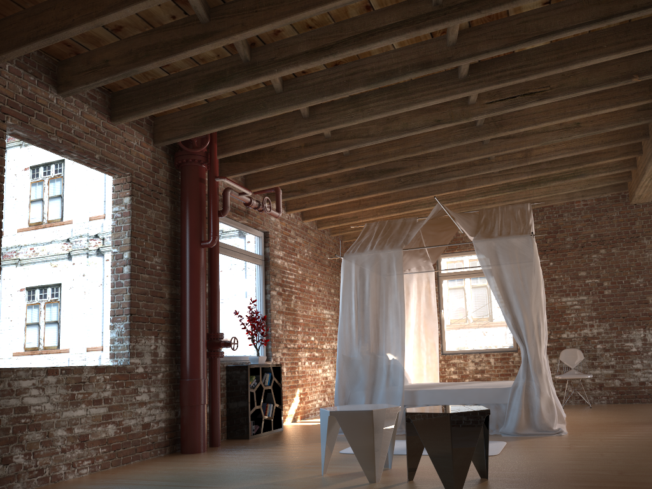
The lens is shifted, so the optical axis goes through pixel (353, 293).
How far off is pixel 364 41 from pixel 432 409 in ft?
9.24

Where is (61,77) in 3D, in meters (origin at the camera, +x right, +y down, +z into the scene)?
(-2.39, -1.76, 4.58)

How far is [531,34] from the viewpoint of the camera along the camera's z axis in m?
4.48

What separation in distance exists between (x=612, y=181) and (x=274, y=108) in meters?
5.73

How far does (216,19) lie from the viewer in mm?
4107

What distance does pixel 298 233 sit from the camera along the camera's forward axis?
8806 millimetres

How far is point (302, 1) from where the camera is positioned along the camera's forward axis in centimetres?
387

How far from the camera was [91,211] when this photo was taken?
1937 cm

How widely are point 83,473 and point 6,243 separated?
64.0 ft

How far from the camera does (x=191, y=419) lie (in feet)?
18.1

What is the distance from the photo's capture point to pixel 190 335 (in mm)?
5618

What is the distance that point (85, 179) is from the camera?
64.0 feet

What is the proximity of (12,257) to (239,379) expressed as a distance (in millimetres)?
17966

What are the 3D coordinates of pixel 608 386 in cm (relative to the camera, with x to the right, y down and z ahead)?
(402, 148, 886)

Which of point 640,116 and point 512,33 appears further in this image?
point 640,116

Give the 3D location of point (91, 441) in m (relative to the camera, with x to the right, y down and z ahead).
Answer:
(-2.16, 1.23, 4.63)

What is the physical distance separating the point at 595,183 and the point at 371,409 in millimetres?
6404

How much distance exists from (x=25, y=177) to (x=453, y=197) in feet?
60.0

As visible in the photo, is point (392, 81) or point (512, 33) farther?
point (392, 81)

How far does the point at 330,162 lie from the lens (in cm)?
694

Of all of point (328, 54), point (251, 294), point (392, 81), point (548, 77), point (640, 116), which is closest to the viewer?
point (328, 54)

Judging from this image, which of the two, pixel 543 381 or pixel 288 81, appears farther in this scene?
pixel 543 381

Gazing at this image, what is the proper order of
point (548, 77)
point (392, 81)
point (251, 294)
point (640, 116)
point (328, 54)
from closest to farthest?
point (328, 54) < point (392, 81) < point (548, 77) < point (640, 116) < point (251, 294)
